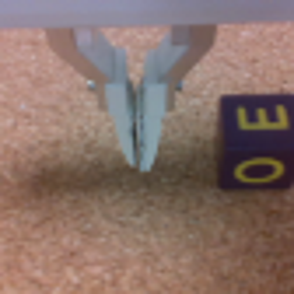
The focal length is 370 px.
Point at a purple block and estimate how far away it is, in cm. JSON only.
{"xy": [264, 141], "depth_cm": 16.0}
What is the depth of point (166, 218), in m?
0.18
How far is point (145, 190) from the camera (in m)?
0.19
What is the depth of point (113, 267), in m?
0.17
